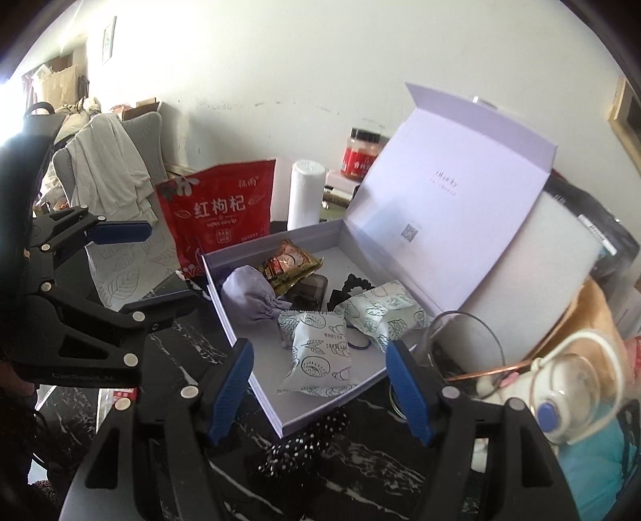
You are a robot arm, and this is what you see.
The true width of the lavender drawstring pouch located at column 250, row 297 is 2.6 in.
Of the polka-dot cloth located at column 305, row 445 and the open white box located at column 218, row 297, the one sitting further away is the open white box.
